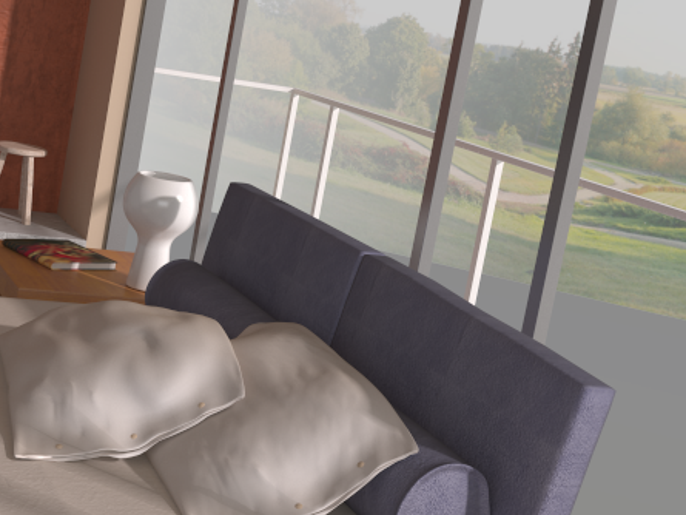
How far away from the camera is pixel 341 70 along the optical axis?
23.0 meters

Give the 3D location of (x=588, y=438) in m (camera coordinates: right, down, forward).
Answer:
(0.40, 0.30, 2.32)

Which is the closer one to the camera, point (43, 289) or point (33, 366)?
point (33, 366)

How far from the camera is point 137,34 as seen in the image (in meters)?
5.93

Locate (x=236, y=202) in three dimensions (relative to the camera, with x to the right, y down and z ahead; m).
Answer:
(-0.29, -0.15, 3.68)

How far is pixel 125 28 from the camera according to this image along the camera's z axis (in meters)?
5.90

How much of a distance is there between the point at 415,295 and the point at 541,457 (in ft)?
1.82

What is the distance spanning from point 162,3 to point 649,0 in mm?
16951

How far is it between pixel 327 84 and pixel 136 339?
20.5 m

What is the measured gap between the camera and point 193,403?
2.60 meters

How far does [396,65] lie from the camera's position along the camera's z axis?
22.7 metres

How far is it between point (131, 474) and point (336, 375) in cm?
42

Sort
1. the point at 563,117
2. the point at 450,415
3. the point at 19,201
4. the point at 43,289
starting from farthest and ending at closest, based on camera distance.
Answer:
the point at 563,117
the point at 19,201
the point at 43,289
the point at 450,415

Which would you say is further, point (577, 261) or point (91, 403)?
point (577, 261)

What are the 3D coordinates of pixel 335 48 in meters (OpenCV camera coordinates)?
(-0.13, -3.51, 22.94)

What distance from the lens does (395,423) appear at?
8.11 ft

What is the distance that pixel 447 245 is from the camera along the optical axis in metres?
22.9

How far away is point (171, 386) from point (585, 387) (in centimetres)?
78

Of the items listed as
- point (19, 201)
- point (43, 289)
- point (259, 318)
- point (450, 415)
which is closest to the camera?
point (450, 415)

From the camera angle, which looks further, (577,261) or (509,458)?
(577,261)

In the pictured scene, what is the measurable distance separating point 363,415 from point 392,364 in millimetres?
329

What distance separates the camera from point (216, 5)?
76.6ft

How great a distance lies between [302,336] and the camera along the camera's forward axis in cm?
283
